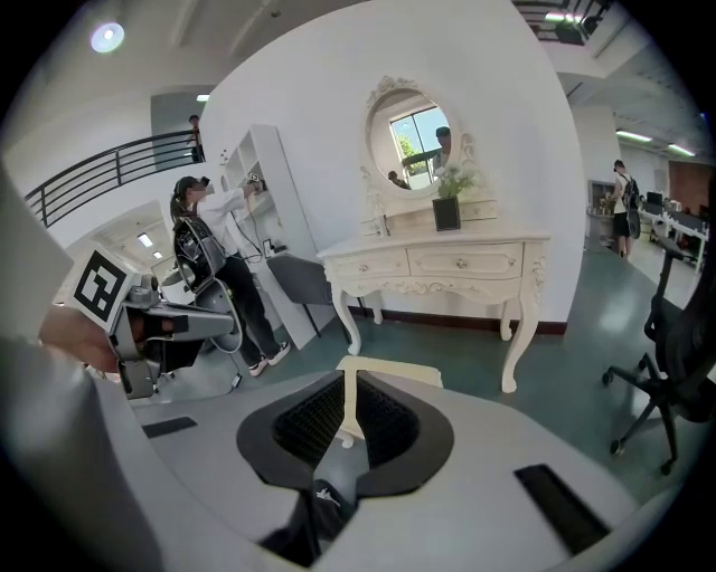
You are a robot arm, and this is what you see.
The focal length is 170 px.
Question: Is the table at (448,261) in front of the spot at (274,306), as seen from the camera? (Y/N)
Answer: Y

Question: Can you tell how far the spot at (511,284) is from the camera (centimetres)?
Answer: 44.0 centimetres

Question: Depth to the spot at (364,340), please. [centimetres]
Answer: 128.3 centimetres

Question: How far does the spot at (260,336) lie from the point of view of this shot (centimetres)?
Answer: 121.7 centimetres

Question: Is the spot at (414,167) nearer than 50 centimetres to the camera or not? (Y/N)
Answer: N

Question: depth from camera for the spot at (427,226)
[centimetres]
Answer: 73.3 centimetres

